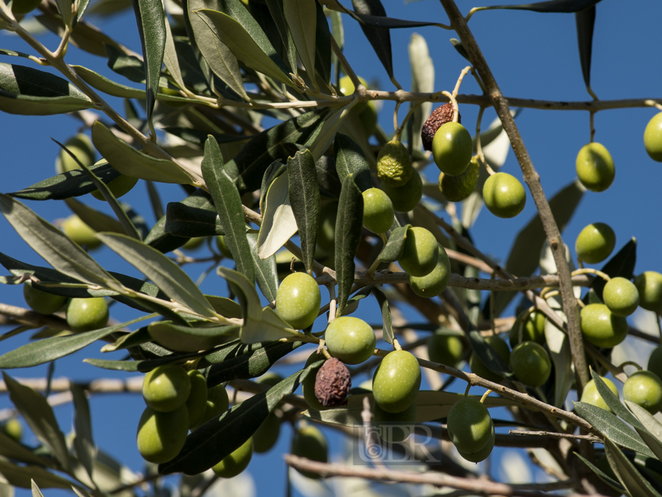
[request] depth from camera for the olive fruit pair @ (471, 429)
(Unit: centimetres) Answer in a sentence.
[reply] Relative to the camera, the olive fruit pair @ (471, 429) sits at a depth of 35.1 centimetres.
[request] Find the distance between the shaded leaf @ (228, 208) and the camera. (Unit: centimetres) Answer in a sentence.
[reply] The camera is separated from the shaded leaf @ (228, 208) by 33.0 centimetres.
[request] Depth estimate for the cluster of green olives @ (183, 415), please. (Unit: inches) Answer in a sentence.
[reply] The camera is separated from the cluster of green olives @ (183, 415) by 12.6 inches.
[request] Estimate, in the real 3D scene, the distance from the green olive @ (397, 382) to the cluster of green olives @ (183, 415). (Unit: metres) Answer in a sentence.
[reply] The vector from the green olive @ (397, 382) to the cluster of green olives @ (183, 415) has a length of 0.071 metres.
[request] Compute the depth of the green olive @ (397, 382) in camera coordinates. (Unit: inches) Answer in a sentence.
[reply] The green olive @ (397, 382) sits 12.9 inches from the camera.
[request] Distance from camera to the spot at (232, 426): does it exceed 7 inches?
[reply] yes
